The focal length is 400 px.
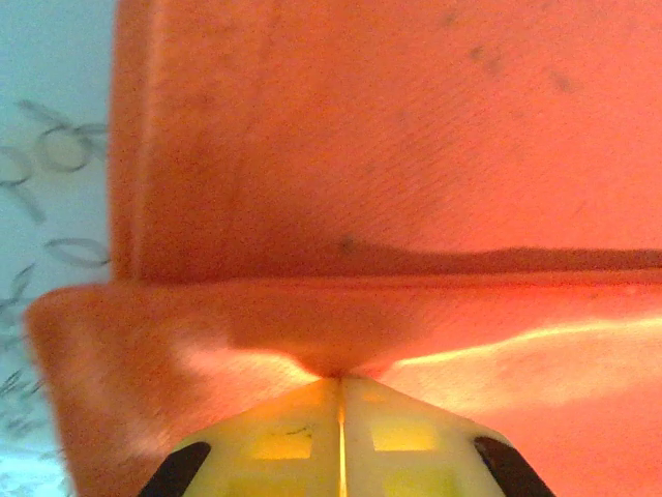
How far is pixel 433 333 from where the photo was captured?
0.086 meters

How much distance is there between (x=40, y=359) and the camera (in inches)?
2.98

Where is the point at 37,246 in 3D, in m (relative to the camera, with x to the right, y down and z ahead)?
(-0.051, 0.000, 0.069)

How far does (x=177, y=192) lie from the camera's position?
0.070 metres

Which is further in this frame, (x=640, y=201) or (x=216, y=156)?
(x=640, y=201)

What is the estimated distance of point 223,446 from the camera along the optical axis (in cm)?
6.3

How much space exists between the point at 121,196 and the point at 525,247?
0.082 metres

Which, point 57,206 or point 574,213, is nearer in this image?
point 57,206

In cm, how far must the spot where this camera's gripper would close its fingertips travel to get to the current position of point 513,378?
4.2

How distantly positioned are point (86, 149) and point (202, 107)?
0.020 meters

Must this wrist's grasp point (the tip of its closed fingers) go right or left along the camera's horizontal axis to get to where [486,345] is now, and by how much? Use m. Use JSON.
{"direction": "right", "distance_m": 0.033}

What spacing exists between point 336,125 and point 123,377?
6.3cm

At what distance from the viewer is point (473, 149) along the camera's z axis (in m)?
0.078

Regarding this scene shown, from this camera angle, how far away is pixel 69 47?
0.058 metres

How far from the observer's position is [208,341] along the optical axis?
0.078 metres

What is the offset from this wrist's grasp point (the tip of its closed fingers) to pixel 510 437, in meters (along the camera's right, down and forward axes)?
(0.045, 0.016, 0.012)

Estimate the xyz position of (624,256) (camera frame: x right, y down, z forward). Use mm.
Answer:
(69, 2, 94)

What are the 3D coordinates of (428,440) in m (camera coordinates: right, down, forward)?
(0.016, 0.032, 0.067)

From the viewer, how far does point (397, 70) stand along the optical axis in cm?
7.0

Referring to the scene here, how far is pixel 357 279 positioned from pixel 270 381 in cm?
2.9

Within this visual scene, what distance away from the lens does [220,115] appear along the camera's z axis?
0.067 m

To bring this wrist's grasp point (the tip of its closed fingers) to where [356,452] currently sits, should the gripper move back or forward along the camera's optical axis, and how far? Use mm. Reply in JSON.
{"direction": "back", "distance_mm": 33}

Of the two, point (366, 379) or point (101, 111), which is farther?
point (366, 379)

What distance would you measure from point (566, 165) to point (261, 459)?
8.0 centimetres

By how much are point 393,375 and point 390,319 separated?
0.053 feet
